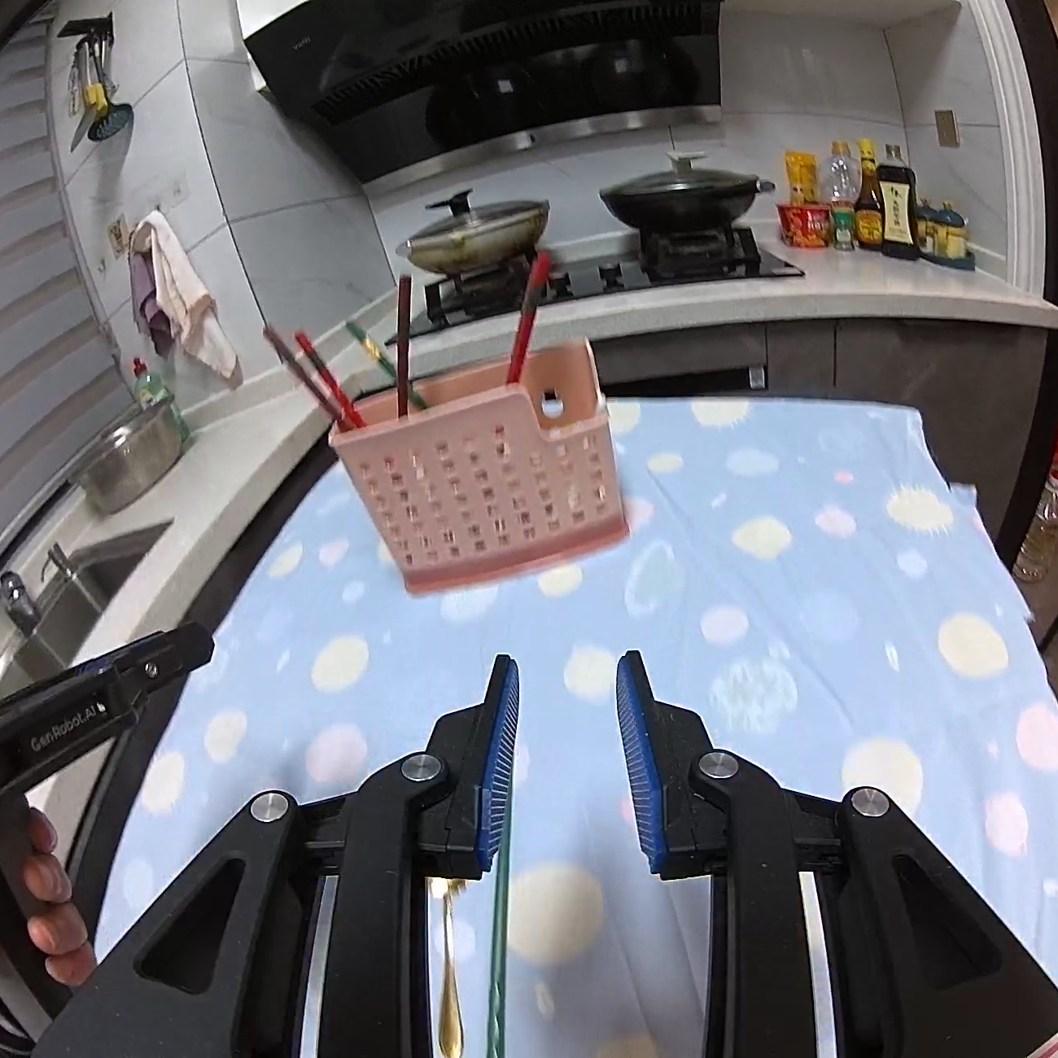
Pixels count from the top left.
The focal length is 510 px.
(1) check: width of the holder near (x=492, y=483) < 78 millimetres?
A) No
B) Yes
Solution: A
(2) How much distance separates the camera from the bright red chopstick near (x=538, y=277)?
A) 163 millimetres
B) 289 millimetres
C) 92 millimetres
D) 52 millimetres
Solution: B
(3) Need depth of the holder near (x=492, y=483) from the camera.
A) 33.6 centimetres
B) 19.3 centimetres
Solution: A
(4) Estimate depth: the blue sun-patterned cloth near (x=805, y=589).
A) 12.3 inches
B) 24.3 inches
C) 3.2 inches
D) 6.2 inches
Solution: A
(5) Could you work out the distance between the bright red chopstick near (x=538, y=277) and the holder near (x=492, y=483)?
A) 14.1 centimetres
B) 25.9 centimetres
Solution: A
